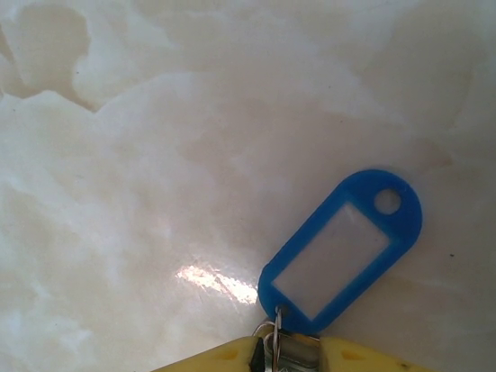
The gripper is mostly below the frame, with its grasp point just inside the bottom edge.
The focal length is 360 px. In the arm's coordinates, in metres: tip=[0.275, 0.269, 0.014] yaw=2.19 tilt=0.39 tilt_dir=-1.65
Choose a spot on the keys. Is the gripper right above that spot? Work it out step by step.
Keys: at (341, 253)
Spot straight below the gripper: (292, 349)
Gap right in the picture ≈ 0.012 m
Gap up in the picture ≈ 0.027 m
Picture right, in the arm's axes = (cos(yaw), sin(yaw)) = (cos(2.19), sin(2.19)) = (-0.580, 0.814)
Picture up, in the arm's axes = (-sin(yaw), cos(yaw)) = (-0.814, -0.580)
Move = gap right × picture right + gap up × picture up = 0.012 × (-0.580, 0.814) + 0.027 × (-0.814, -0.580) = (-0.029, -0.006) m
New position = tip + move = (0.275, 0.269) + (-0.029, -0.006) = (0.246, 0.263) m
Distance to move = √((-0.029)² + (-0.006)²) = 0.030 m
Lined up (within 0.02 m)? 0.030 ≥ 0.02, so no
